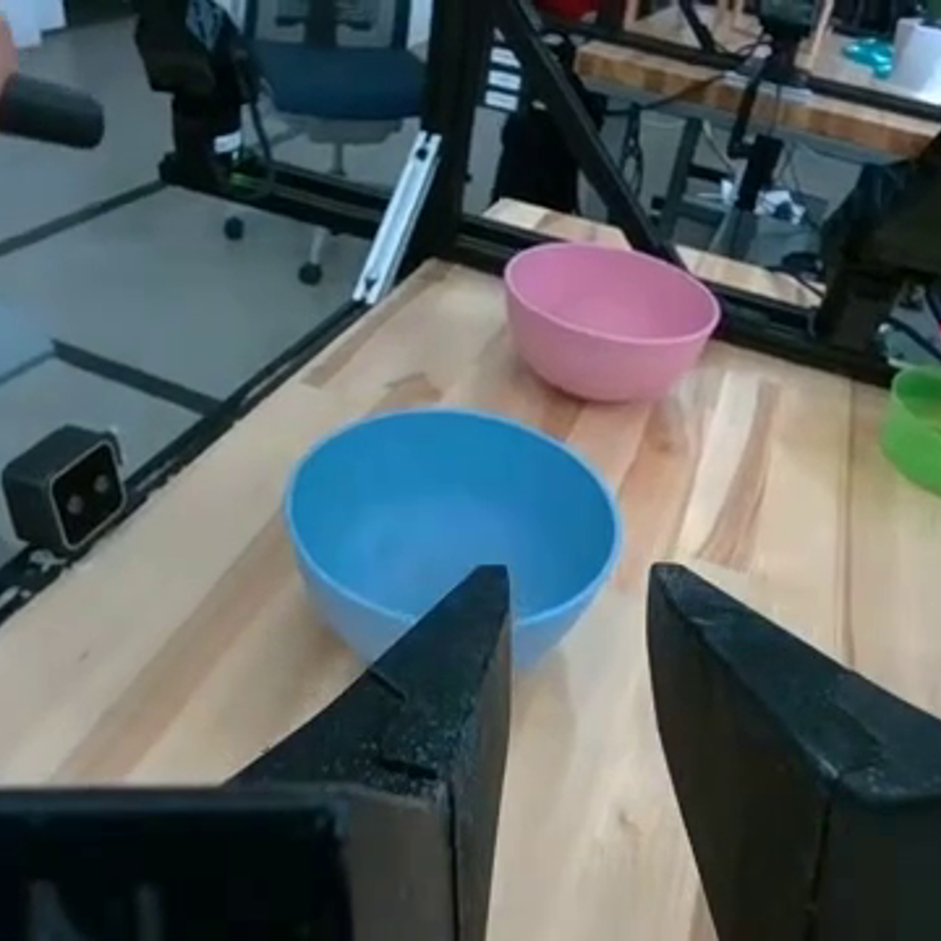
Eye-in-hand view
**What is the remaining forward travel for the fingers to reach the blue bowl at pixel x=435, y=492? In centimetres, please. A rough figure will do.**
About 32 cm, forward only.

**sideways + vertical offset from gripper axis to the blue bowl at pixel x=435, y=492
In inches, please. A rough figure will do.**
Go 2 in left and 4 in down.

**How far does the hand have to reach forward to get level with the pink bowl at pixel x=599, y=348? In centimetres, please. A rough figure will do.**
44 cm from the fingertips.

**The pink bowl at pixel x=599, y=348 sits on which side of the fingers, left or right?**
It's right for the pink bowl at pixel x=599, y=348.

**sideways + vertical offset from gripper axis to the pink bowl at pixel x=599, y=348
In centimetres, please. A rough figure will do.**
Move the gripper 4 cm right and 6 cm down.

